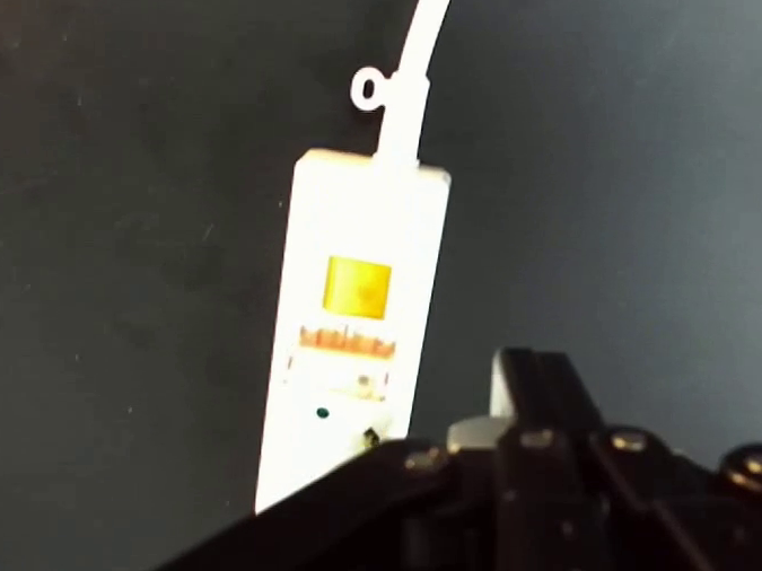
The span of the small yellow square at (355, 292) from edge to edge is 2.1 cm.
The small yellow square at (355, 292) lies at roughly 27.4 cm from the camera.
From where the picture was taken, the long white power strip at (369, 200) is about 26.6 cm away.
